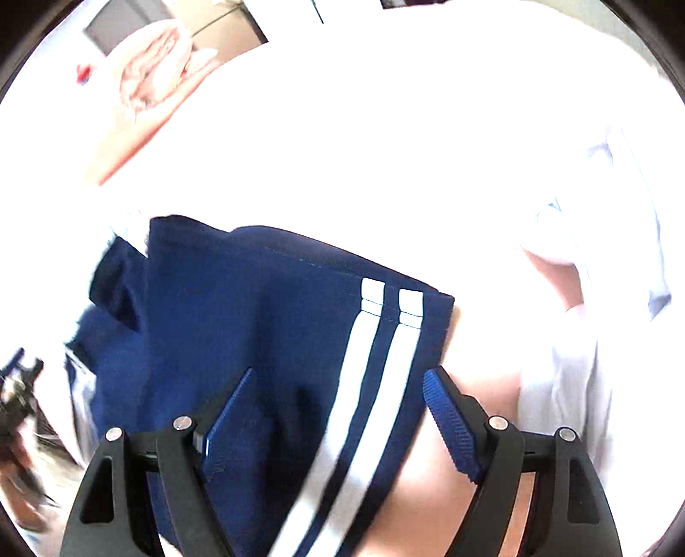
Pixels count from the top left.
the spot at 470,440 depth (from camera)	6 cm
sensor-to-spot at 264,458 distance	13 cm
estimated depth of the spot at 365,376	13 cm
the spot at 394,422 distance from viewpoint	12 cm
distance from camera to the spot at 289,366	15 cm
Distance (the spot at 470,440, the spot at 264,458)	12 cm
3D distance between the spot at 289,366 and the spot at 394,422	7 cm
